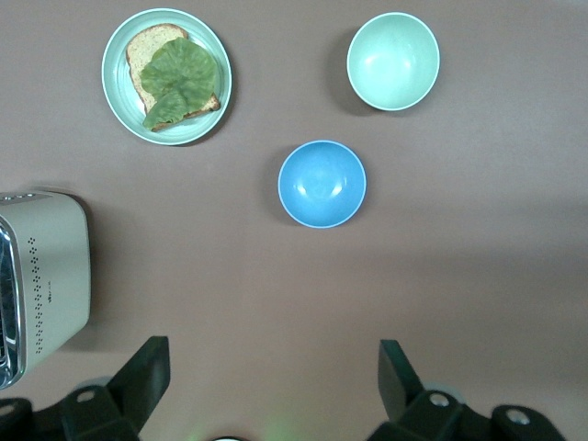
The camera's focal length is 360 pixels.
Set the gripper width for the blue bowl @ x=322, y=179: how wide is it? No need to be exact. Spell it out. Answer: One hundred thirty-seven millimetres.
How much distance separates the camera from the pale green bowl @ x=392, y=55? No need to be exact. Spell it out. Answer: Five hundred fifty-two millimetres.
